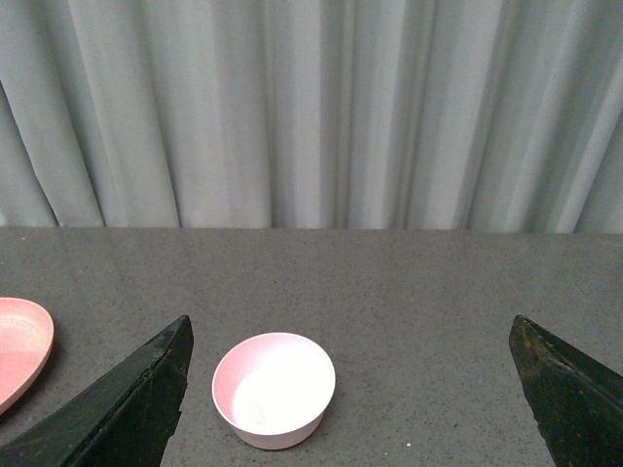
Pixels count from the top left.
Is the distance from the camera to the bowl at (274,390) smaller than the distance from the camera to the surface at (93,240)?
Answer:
Yes.
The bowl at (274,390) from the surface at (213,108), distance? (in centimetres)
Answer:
Roughly 44.1 centimetres.
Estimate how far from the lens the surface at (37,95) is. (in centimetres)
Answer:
Roughly 59.8 centimetres.
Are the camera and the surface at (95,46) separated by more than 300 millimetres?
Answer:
Yes.
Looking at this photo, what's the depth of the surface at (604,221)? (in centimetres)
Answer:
Roughly 73.7 centimetres.
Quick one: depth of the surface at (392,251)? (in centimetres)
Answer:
Roughly 67.8 centimetres.
